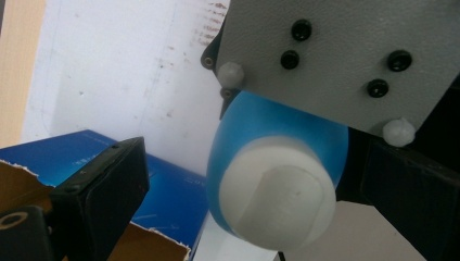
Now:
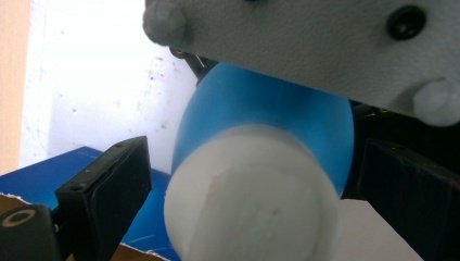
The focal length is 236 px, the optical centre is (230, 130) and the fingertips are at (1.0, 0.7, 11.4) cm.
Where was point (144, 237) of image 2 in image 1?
[147, 216]
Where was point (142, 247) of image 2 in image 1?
[145, 224]
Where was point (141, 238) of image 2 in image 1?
[144, 216]
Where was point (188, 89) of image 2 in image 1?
[197, 80]
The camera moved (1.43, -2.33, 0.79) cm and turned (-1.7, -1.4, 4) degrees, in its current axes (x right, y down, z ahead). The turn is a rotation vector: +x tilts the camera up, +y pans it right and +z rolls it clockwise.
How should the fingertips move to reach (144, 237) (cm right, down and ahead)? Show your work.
Match in image 1: (147, 216)
Lens distortion: small
Corrected for the turn = (147, 216) rotated by (1.7, 1.4, -4) degrees = (160, 213)
Shift in y = 213 - 237 = -24 px
Pixels from centre = 213 - 130 = 83 px
Depth = (focal length * move down - pixels from centre * move ahead) / shift = (236 * (-2.33) - 83 * 0.79) / (-24) = (-549.88 - 65.57) / (-24) = -615.45 / (-24) = 25.6 cm
Right of the camera = (x - centre x) * depth / focal length = (144 - 230) * 25.6 / 236 = -9.3 cm
Down from the camera = (y - centre y) * depth / focal length = (237 - 130) * 25.6 / 236 = 11.6 cm
Offset = (right, down, depth) - fingertips = (-9.3, 11.6, 25.6) - (1.0, 0.7, 11.4) = (-10.3, 10.9, 14.2) cm
Between the fingers? no
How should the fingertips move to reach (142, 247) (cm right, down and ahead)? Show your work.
Match in image 1: (145, 224)
Lens distortion: small
Corrected for the turn = (145, 224) rotated by (1.7, 1.4, -4) degrees = (159, 221)
Shift in y = 221 - 247 = -26 px
Pixels from centre = 221 - 130 = 91 px
Depth = (focal length * move down - pixels from centre * move ahead) / shift = (236 * (-2.33) - 91 * 0.79) / (-26) = (-549.88 - 71.89) / (-26) = -621.77 / (-26) = 23.9 cm
Right of the camera = (x - centre x) * depth / focal length = (142 - 230) * 23.9 / 236 = -8.9 cm
Down from the camera = (y - centre y) * depth / focal length = (247 - 130) * 23.9 / 236 = 11.8 cm
Offset = (right, down, depth) - fingertips = (-8.9, 11.8, 23.9) - (1.0, 0.7, 11.4) = (-9.9, 11.1, 12.5) cm
Between the fingers? no
